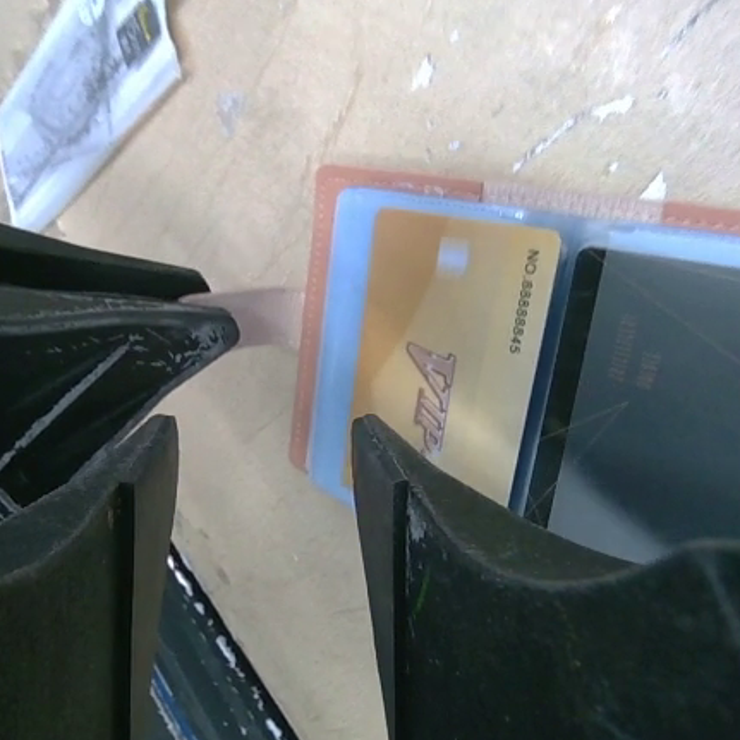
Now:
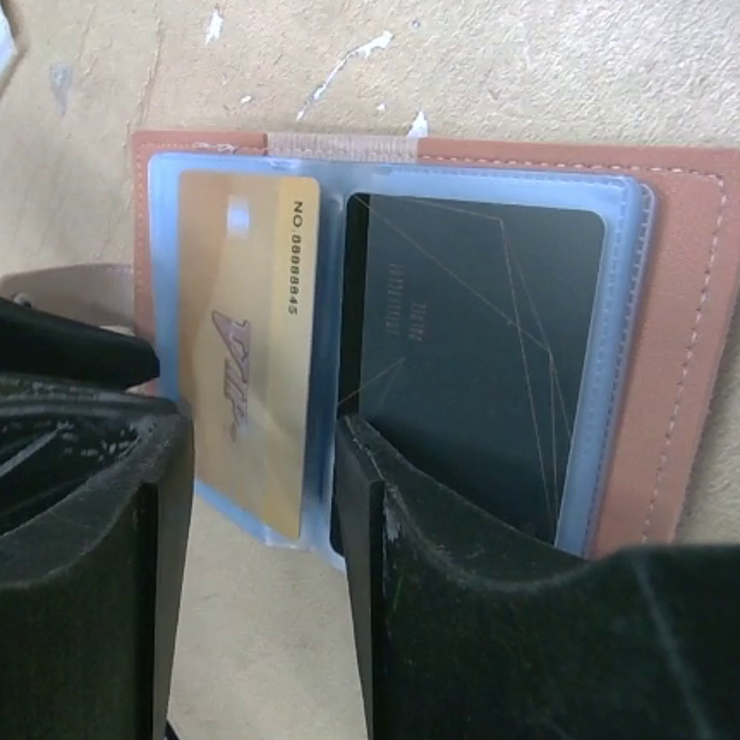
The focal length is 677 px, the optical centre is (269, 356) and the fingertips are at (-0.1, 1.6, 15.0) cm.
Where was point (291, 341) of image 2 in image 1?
[509, 378]
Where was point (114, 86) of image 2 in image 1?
[294, 119]
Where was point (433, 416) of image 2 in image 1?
[657, 457]
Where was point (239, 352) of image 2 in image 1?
[439, 384]
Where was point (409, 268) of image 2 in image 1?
[643, 321]
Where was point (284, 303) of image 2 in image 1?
[504, 342]
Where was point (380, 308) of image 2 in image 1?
[605, 354]
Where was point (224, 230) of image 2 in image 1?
[432, 269]
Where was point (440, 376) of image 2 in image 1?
[669, 422]
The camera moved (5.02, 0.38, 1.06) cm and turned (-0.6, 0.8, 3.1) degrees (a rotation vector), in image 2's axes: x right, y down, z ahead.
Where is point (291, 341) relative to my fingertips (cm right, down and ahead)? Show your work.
Match in image 1: (509, 378)
Lens distortion: small
With the camera's turn undone = (509, 378) rotated by (0.6, -0.8, -3.1) degrees = (499, 358)
Disparity in x = 499 − 291 = 208 px
Pixels from centre = 499 − 269 = 230 px
Depth = (focal length × move right − pixels from centre × move ahead) / disparity = (677 × 5.02 − 230 × 1.06) / 208 = (3398.54 − 243.8) / 208 = 3154.74 / 208 = 15.2 cm
Right of the camera = (x − centre x) × depth / focal length = (291 − 269) × 15.2 / 677 = 0.5 cm
Down from the camera = (y − centre y) × depth / focal length = (341 − 356) × 15.2 / 677 = -0.3 cm
From the fingertips = (right, down, depth) − fingertips = (0.5, -0.3, 15.2) − (-0.1, 1.6, 15.0) = (0.6, -1.9, 0.2) cm
Between the fingers? no
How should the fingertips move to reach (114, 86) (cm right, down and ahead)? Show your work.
Match in image 1: (294, 119)
Lens distortion: small
With the camera's turn undone = (294, 119) rotated by (0.6, -0.8, -3.1) degrees = (272, 110)
Disparity in x = 272 − 114 = 158 px
Pixels from centre = 272 − 269 = 3 px
Depth = (focal length × move right − pixels from centre × move ahead) / disparity = (677 × 5.02 − 3 × 1.06) / 158 = (3398.54 − 3.18) / 158 = 3395.36 / 158 = 21.5 cm
Right of the camera = (x − centre x) × depth / focal length = (114 − 269) × 21.5 / 677 = -4.9 cm
Down from the camera = (y − centre y) × depth / focal length = (86 − 356) × 21.5 / 677 = -8.6 cm
From the fingertips = (right, down, depth) − fingertips = (-4.9, -8.6, 21.5) − (-0.1, 1.6, 15.0) = (-4.8, -10.2, 6.5) cm
Between the fingers? no
